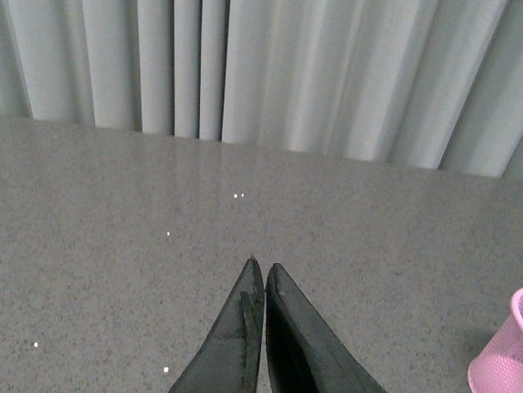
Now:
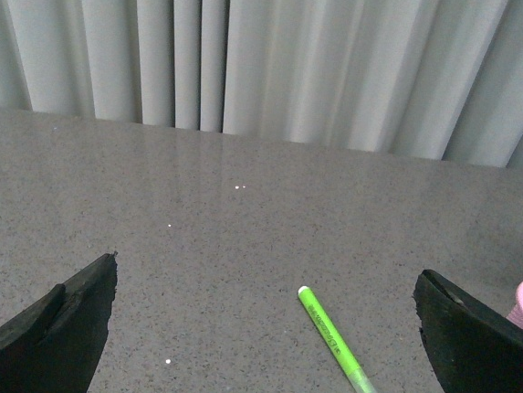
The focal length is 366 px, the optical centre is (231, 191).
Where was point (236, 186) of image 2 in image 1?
[235, 195]
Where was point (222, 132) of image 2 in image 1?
[221, 141]
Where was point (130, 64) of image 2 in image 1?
[131, 73]
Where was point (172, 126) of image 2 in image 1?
[171, 134]
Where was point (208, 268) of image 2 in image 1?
[206, 276]
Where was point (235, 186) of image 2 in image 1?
[233, 195]
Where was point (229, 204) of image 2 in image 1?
[227, 212]
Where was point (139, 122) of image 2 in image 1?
[138, 130]
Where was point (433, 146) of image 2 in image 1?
[430, 153]
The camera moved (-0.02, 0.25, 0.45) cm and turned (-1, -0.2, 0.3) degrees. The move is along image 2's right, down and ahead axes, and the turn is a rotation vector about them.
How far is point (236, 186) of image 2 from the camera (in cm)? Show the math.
Same point in image 1: (235, 195)
Lens distortion: small
Corrected for the turn = (235, 195) rotated by (1, 0.2, -0.3) degrees = (236, 189)
Shift in y = 189 − 186 = 3 px, too small to triangulate
Depth by eye ≈ 56.4 cm
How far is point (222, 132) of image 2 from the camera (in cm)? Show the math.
Same point in image 1: (221, 141)
Lens distortion: small
Corrected for the turn = (221, 141) rotated by (1, 0.2, -0.3) degrees = (222, 135)
Shift in y = 135 − 132 = 3 px, too small to triangulate
Depth by eye ≈ 73.4 cm
